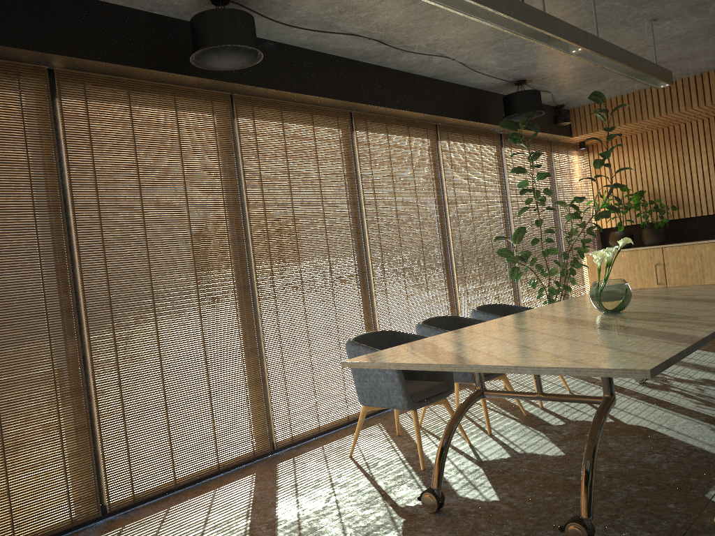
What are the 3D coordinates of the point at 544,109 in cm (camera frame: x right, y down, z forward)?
(269, -228, 889)

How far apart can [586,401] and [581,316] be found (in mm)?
1225

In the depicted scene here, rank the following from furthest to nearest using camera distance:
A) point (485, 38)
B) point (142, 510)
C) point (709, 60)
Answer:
point (709, 60) → point (485, 38) → point (142, 510)

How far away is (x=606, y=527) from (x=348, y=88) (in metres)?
4.31

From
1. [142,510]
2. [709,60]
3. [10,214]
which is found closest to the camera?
[10,214]

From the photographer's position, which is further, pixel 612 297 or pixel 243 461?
pixel 243 461

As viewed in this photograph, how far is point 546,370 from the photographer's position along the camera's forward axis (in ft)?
9.40

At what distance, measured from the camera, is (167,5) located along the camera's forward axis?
14.4ft

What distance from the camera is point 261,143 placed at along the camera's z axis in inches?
213

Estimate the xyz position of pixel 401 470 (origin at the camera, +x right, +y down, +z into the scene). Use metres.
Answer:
(0.31, 1.46, 4.46)

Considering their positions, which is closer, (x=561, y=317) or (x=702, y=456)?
(x=702, y=456)

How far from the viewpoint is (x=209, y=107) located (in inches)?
199

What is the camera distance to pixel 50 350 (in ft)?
13.1

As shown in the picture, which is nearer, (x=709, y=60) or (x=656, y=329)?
(x=656, y=329)

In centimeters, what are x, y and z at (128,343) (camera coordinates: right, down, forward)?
(-162, 54, 439)

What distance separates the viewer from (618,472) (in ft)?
12.9

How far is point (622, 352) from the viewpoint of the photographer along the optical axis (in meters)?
3.01

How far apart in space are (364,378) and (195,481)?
4.93 feet

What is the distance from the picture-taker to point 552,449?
4506 mm

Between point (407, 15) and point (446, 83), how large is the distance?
2149 millimetres

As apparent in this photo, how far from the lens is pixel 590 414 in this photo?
531cm

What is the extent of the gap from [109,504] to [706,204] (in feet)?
29.5

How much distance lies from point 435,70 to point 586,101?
3471 millimetres
